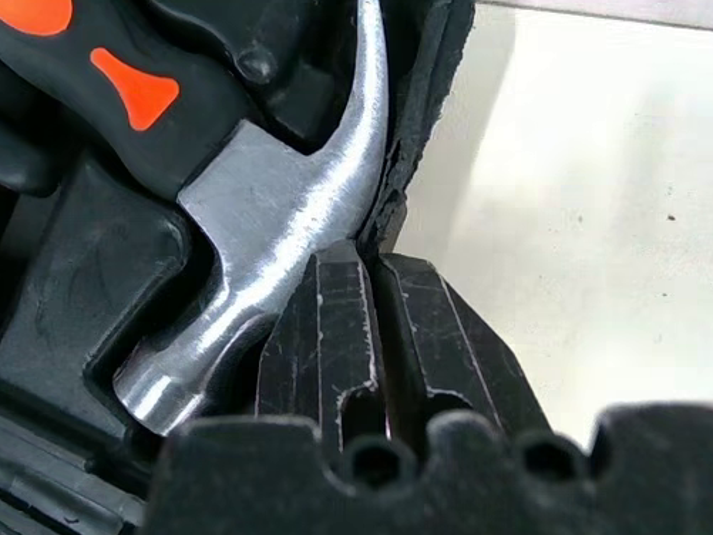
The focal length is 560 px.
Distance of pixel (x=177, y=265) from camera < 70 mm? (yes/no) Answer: No
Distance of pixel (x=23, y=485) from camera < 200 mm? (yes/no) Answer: Yes
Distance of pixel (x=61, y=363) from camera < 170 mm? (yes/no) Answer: Yes
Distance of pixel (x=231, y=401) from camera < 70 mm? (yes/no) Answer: No
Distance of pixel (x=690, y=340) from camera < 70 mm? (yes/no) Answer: No
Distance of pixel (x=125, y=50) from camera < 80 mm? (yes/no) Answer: No
